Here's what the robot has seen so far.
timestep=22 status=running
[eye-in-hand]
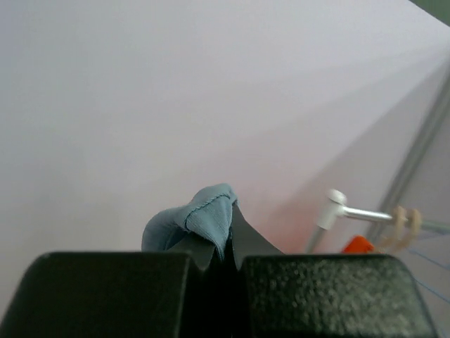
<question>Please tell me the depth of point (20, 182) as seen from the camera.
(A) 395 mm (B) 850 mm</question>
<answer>A</answer>
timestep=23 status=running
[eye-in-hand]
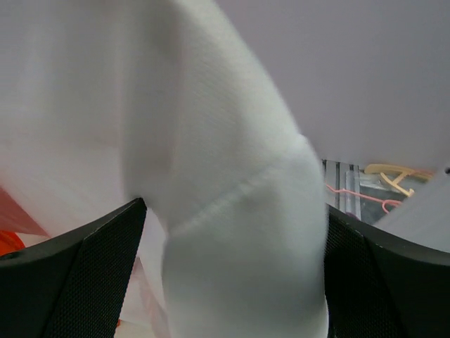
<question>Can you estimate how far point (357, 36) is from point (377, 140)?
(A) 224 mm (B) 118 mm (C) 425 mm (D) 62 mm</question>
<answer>A</answer>
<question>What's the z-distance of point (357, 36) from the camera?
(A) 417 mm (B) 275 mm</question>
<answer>A</answer>
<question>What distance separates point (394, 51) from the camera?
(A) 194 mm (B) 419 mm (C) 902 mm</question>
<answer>B</answer>
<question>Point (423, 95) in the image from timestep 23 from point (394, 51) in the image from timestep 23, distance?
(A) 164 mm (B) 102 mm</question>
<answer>B</answer>
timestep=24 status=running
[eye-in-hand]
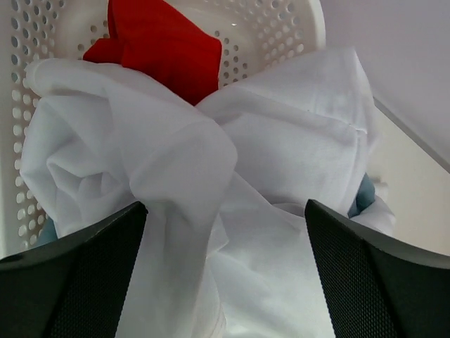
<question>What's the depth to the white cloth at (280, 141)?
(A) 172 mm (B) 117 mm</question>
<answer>A</answer>
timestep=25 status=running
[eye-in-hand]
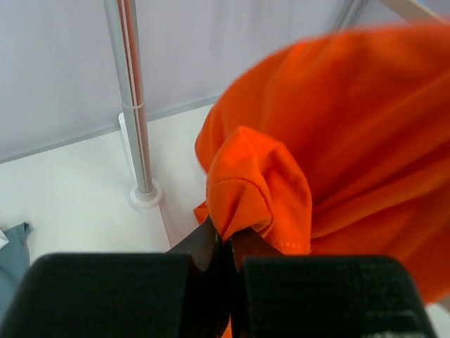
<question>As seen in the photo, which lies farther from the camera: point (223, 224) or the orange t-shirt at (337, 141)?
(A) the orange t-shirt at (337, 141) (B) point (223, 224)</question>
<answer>A</answer>
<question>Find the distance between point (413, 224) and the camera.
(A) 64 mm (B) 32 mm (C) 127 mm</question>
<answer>C</answer>
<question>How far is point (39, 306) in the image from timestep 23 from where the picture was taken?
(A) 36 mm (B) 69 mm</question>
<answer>B</answer>
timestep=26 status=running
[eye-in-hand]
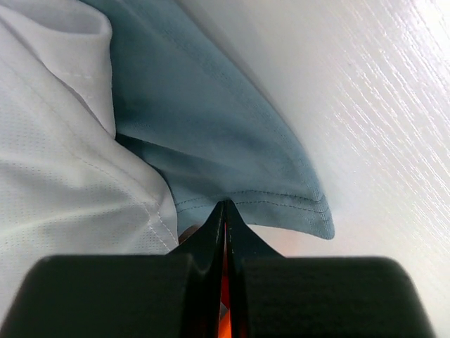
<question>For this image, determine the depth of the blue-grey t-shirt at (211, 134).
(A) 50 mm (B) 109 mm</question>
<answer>B</answer>
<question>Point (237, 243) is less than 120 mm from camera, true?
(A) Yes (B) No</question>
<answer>A</answer>
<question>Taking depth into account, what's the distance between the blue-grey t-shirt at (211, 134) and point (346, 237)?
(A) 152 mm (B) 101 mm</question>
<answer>B</answer>
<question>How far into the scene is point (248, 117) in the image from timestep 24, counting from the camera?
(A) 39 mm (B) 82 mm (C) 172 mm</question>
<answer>C</answer>
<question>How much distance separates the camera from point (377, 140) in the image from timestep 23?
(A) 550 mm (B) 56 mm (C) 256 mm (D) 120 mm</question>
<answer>A</answer>
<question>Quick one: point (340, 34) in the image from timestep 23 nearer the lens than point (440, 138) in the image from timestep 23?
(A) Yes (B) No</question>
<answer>A</answer>
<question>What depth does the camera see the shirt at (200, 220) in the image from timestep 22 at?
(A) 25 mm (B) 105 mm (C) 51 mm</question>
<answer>B</answer>
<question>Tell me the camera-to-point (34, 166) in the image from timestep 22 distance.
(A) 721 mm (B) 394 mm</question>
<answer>B</answer>
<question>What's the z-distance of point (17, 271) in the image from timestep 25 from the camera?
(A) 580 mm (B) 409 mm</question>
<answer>B</answer>
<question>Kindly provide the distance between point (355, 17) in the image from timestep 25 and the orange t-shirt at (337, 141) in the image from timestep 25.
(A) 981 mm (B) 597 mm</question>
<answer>B</answer>
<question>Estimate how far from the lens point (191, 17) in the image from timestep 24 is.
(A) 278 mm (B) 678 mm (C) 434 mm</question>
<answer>A</answer>
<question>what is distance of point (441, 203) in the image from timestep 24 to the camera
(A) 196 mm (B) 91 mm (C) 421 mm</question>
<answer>C</answer>
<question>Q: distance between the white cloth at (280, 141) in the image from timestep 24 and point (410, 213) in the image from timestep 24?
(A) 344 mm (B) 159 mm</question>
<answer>A</answer>
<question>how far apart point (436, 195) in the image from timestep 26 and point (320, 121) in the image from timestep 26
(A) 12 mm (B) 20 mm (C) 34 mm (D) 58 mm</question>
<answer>D</answer>
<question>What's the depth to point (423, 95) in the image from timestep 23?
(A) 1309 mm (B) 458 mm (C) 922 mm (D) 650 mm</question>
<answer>B</answer>
